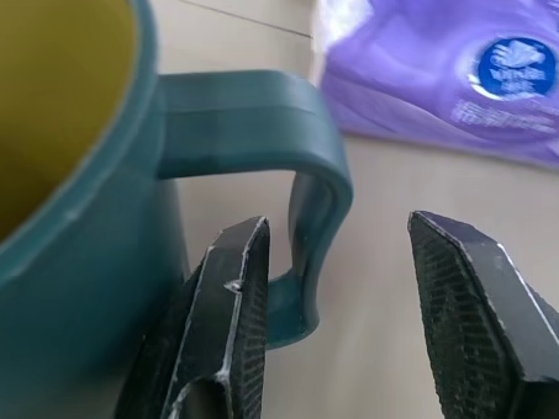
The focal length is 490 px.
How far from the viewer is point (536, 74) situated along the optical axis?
0.148 meters

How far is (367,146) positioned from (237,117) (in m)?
0.103

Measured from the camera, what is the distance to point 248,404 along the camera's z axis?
0.227 feet

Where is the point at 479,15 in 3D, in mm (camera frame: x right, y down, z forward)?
(65, -63, 153)

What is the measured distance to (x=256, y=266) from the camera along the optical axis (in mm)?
82

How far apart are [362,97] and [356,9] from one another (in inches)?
1.23

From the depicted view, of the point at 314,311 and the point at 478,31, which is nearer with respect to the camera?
the point at 314,311

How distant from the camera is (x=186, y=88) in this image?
0.230 feet

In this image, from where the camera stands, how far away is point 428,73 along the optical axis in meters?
0.150

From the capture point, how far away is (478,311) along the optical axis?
0.065m

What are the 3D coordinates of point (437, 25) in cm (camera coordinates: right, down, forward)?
(5.2, -6.1, 15.5)

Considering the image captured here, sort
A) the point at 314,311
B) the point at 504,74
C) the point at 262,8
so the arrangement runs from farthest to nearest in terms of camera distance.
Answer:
the point at 262,8 → the point at 504,74 → the point at 314,311

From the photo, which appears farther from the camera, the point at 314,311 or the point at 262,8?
the point at 262,8

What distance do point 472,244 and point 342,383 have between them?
0.044 metres

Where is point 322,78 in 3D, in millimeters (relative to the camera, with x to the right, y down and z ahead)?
(14, -43, 156)

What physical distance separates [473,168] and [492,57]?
3.7 centimetres

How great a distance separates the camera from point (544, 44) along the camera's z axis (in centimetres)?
14.8

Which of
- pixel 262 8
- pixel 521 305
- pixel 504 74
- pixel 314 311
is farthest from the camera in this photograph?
pixel 262 8

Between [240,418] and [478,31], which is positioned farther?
[478,31]

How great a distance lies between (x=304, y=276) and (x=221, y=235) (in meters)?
0.020

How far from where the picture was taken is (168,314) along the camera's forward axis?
68 millimetres

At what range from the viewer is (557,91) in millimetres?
149

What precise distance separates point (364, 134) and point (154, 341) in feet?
0.391
